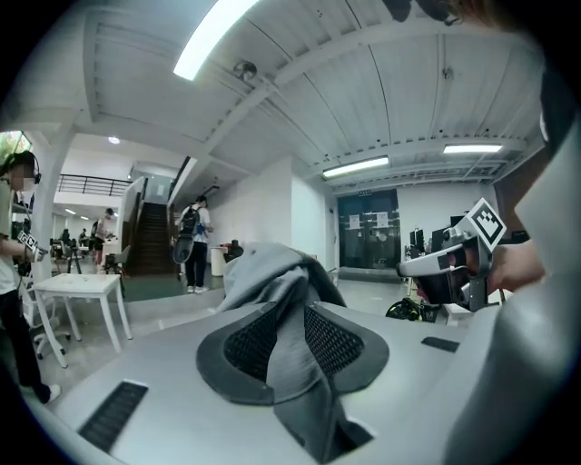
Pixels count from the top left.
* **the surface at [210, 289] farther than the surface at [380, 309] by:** 1.2 ft
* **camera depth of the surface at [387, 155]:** 5.9 ft
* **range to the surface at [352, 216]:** 13.9 ft
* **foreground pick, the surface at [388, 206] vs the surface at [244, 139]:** the surface at [244, 139]
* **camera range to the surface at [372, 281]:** 11.4 ft
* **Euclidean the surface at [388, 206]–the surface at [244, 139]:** 13.6 ft
